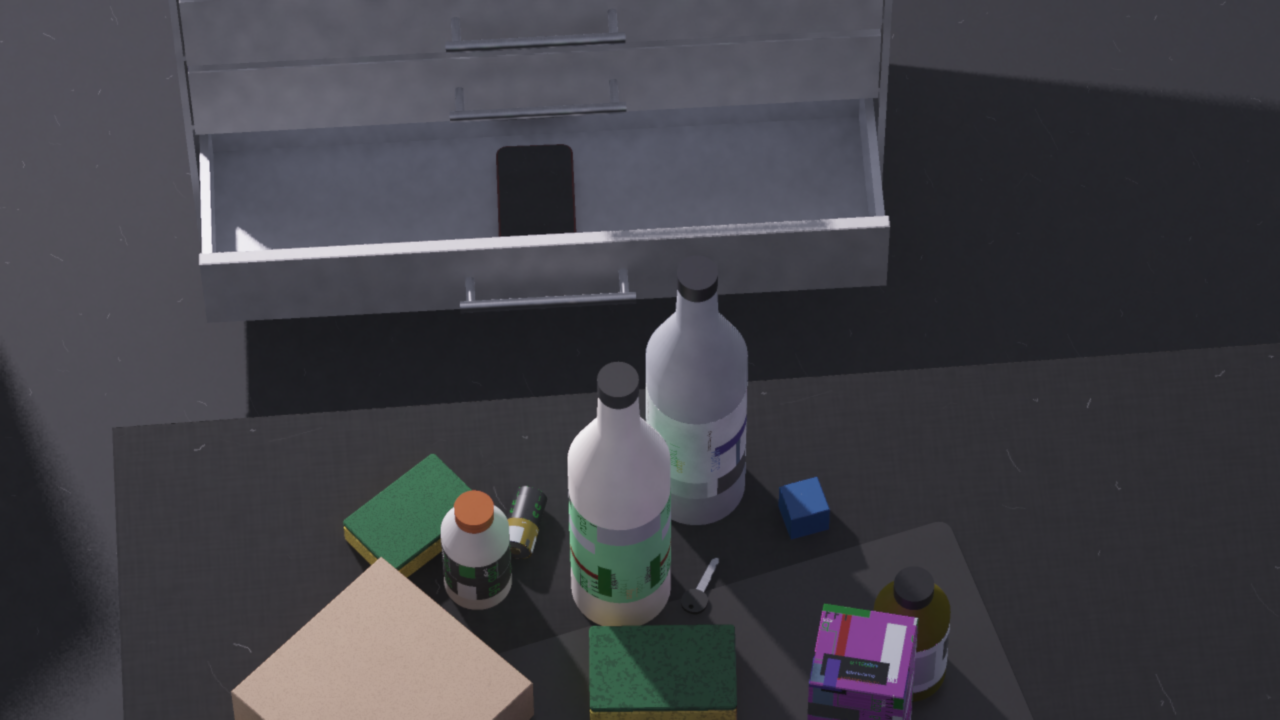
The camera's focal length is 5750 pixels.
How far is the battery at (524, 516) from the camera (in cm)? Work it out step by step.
Physical size ~ 5.7 cm
Edges: (513, 557), (533, 488)
Size in pixels = sqrt((533 - 513)**2 + (557 - 488)**2) = 72 px
Distance = focal length * physical size / size in pixels = 5750 * 5.7 / 72 = 455.2 cm
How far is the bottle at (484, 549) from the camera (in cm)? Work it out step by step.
Physical size ~ 5.0 cm
Edges: (442, 552), (509, 548)
Size in pixels = sqrt((509 - 442)**2 + (552 - 548)**2) = 67 px
Distance = focal length * physical size / size in pixels = 5750 * 5.0 / 67 = 429.1 cm
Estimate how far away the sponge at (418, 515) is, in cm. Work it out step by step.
Physical size ~ 9.6 cm
Edges: (364, 557), (462, 482)
Size in pixels = sqrt((462 - 364)**2 + (557 - 482)**2) = 123 px
Distance = focal length * physical size / size in pixels = 5750 * 9.6 / 123 = 448.8 cm
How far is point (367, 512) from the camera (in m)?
4.409
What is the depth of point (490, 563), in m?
4.338
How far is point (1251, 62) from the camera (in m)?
5.585
